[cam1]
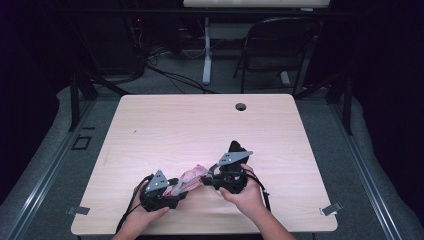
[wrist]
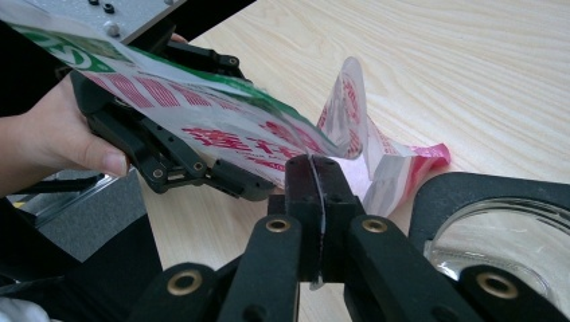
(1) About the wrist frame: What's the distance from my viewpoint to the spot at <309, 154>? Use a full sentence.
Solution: In camera coordinates, the spot at <309, 154> has a depth of 11.8 cm.
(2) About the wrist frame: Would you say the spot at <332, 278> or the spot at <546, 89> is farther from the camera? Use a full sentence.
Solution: Of the spot at <332, 278> and the spot at <546, 89>, the more distant from the viewpoint is the spot at <546, 89>.
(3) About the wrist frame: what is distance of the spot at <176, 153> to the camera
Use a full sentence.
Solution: The camera depth at the spot at <176, 153> is 17.4 cm.
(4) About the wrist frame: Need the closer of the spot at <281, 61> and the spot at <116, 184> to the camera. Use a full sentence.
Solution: Checking the spot at <281, 61> against the spot at <116, 184>, the one with less depth is the spot at <281, 61>.
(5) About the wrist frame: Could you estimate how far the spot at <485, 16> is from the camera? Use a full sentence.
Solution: The camera sees the spot at <485, 16> at a depth of 28.1 cm.
